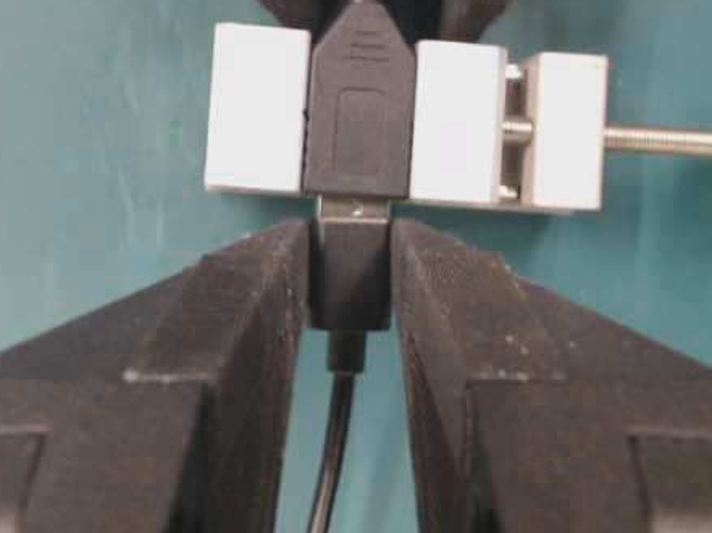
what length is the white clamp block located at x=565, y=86 2.4 centimetres
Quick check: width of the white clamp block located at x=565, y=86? 1.1 centimetres
